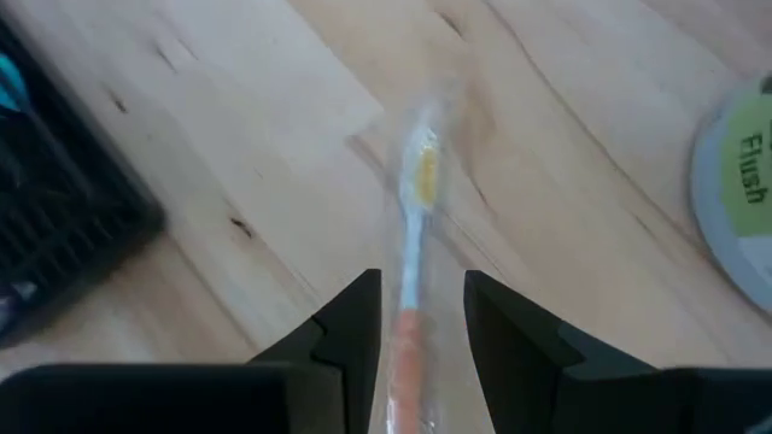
Input: how far do the fingers have to go forward to get to the orange-handled toothbrush seen at [410, 261]
Answer in centimetres.
Output: 3.6 centimetres
